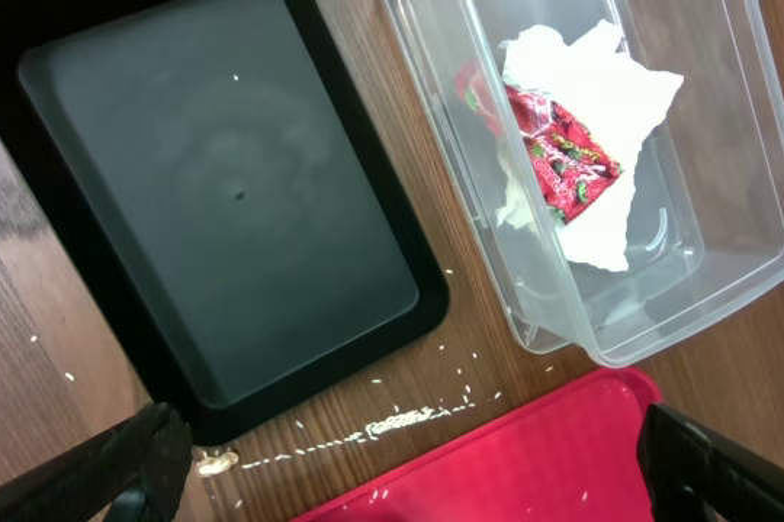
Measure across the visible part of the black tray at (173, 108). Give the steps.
True size ≈ 20.4 cm
Edges: (63, 242), (352, 84)
Apparent size = √((352 − 63)² + (242 − 84)²) = 329 px
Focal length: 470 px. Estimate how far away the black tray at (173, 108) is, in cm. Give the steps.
Distance from the camera = focal length × true size / apparent size = 470 × 20.4 / 329 = 29.1 cm
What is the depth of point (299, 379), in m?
0.324
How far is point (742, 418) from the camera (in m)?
0.432
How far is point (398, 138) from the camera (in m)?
0.338
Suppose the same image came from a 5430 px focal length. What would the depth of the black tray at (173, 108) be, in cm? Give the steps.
Distance from the camera = focal length × true size / apparent size = 5430 × 20.4 / 329 = 336.7 cm
